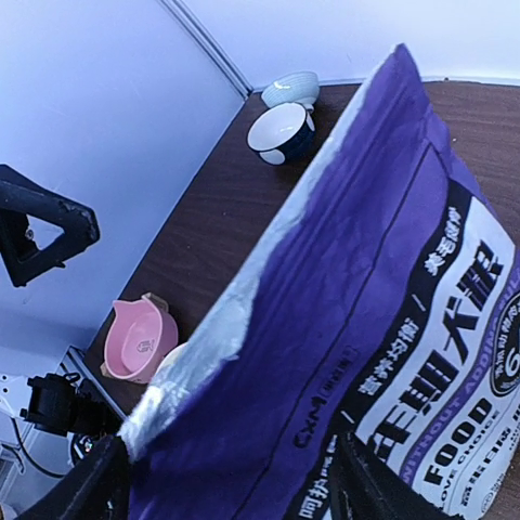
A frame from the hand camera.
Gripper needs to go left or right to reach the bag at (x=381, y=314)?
right
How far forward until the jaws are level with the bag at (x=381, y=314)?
0.045 meters along the approach axis.
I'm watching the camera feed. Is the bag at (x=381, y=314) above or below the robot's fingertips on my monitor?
In the shot, the bag at (x=381, y=314) is above the robot's fingertips.
